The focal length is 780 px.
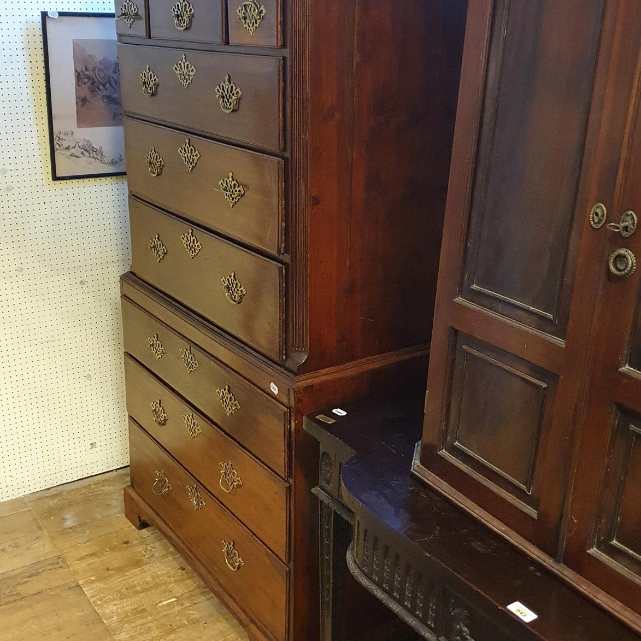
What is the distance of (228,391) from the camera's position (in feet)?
6.48

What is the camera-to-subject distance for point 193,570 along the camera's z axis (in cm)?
241

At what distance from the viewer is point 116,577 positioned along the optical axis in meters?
2.43

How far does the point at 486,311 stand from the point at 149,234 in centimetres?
129

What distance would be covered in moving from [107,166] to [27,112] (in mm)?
309

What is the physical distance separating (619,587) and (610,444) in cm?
21

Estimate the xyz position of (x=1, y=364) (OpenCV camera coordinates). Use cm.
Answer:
(-110, 15, 265)

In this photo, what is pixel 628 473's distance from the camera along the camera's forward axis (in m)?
1.10

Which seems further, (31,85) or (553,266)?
(31,85)

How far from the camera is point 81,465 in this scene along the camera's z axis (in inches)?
115

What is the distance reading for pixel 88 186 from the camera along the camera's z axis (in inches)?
104

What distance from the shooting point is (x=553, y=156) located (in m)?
1.13

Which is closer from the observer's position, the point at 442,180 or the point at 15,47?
the point at 442,180

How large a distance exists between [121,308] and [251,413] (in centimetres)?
88

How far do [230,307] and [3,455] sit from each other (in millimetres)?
1337

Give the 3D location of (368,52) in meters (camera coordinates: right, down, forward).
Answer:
(0.10, -0.55, 1.60)

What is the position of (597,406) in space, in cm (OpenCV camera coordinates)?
(39, 12, 111)

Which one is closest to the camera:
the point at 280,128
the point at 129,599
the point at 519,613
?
the point at 519,613

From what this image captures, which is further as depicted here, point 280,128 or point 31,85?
point 31,85

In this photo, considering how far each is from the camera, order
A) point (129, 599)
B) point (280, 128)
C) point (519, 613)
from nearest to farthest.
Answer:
1. point (519, 613)
2. point (280, 128)
3. point (129, 599)

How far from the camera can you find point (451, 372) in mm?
1380

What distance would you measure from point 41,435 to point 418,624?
188 cm

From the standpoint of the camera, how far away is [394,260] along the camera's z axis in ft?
5.94
